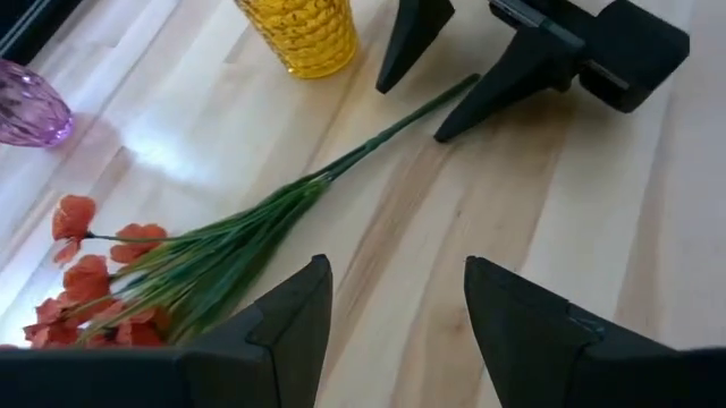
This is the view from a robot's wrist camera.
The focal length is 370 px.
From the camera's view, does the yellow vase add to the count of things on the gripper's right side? no
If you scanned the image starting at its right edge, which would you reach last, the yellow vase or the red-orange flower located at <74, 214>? the red-orange flower
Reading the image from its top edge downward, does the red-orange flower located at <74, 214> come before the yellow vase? no
